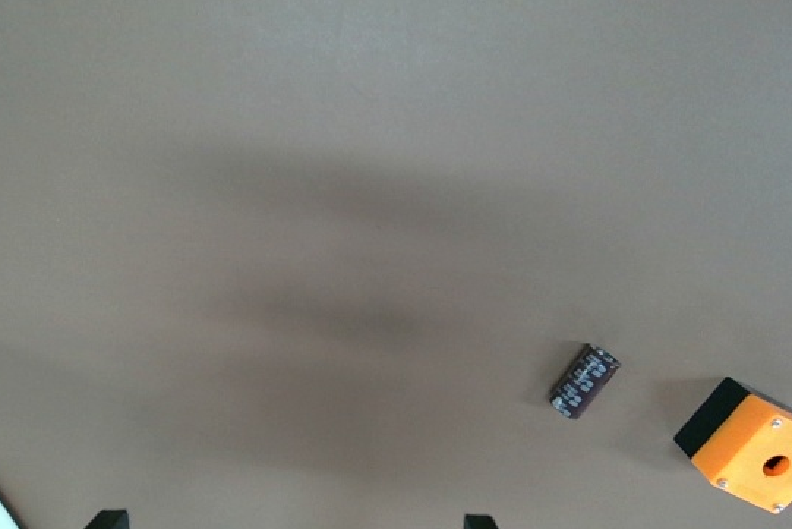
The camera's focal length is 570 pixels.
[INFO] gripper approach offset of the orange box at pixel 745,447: 0.279 m.
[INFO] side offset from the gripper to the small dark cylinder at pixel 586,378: Right: 0.222 m.
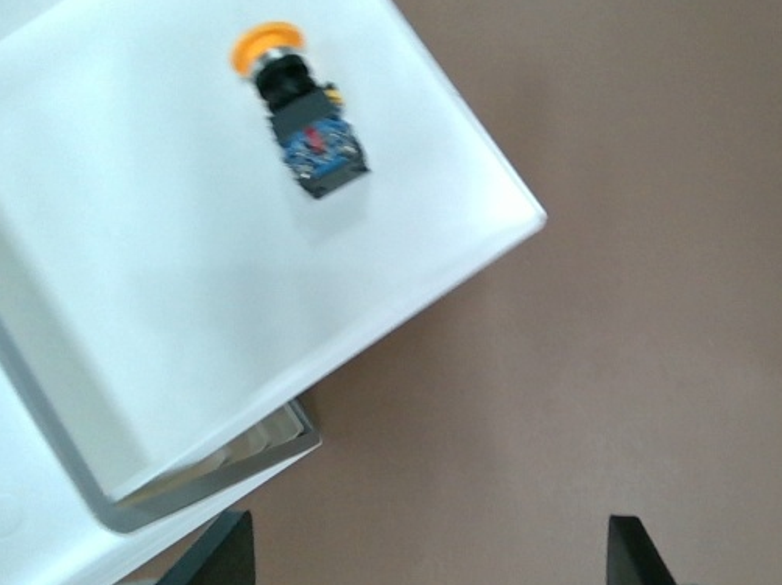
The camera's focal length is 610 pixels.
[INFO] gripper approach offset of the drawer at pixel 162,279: 0.157 m.
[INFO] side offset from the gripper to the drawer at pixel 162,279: Left: 0.150 m.
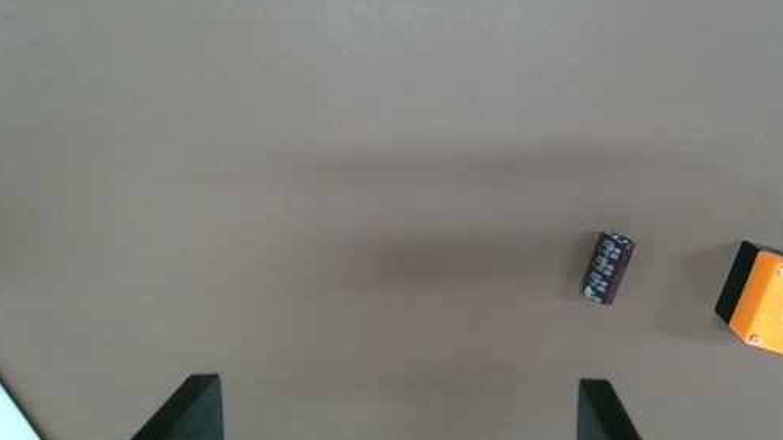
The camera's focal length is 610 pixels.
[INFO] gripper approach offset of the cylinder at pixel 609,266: 0.373 m.
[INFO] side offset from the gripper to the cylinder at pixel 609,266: Right: 0.162 m.
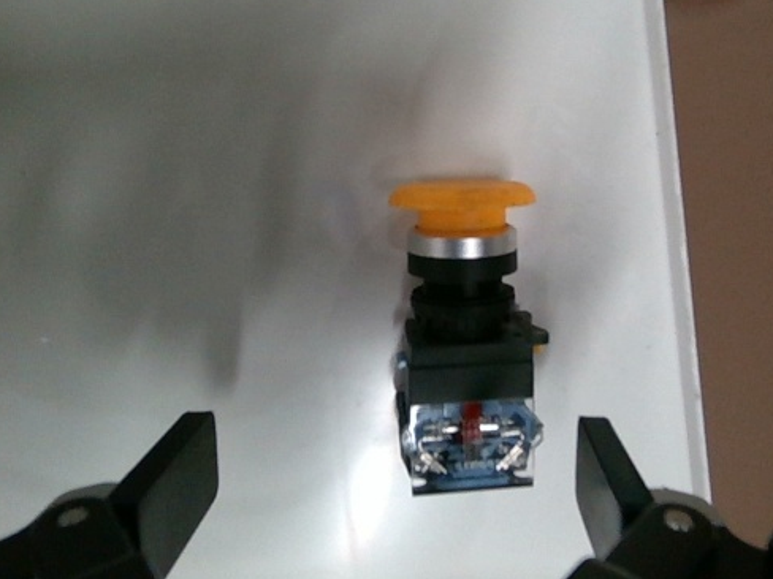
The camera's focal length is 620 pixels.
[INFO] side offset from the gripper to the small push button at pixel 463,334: Right: 0.016 m.
